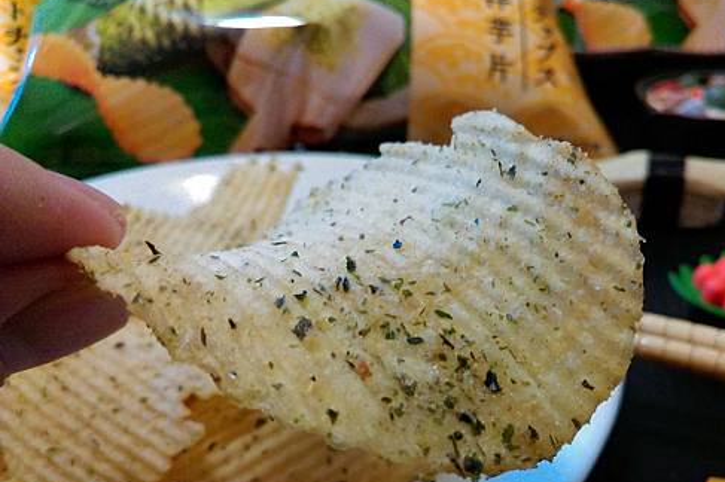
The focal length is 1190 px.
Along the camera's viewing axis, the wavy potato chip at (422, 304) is 13 cm out.
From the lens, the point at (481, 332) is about 13 cm away.
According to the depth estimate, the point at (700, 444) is 17 cm from the camera.
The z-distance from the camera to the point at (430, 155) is 14 cm.
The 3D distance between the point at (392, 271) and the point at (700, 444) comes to 6 cm.
